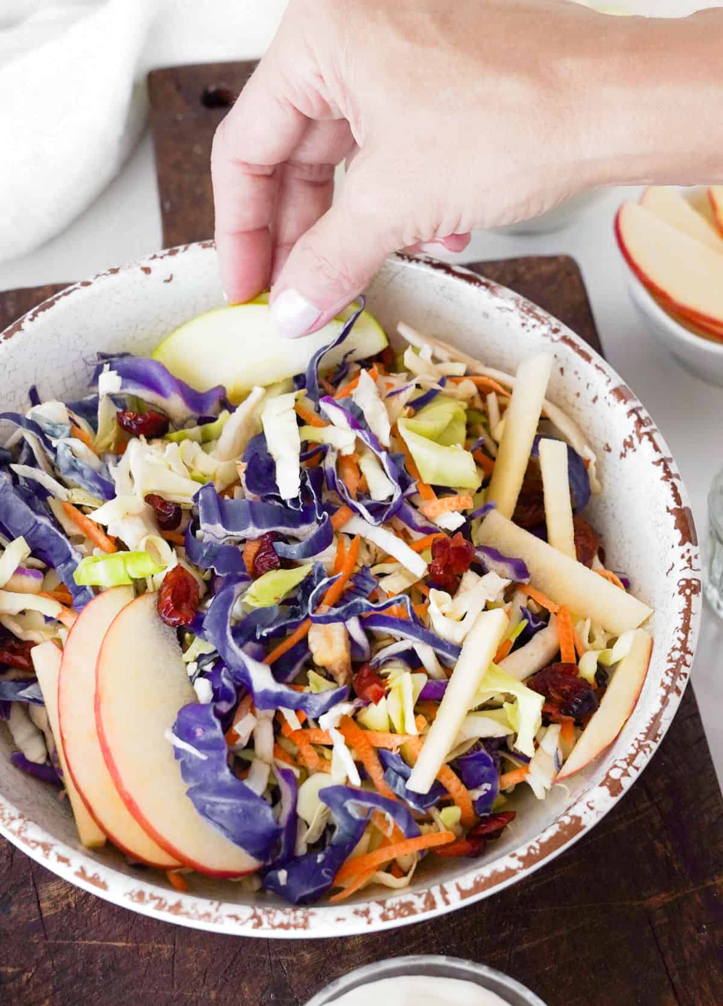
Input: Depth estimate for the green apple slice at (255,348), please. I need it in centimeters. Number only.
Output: 46.8
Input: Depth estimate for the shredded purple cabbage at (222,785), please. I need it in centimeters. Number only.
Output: 39.4
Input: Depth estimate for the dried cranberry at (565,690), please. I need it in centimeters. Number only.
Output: 41.0
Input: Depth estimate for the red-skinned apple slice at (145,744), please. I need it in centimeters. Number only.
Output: 39.7
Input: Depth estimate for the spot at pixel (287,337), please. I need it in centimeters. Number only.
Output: 45.9
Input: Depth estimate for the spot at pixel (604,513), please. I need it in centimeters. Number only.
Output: 46.7
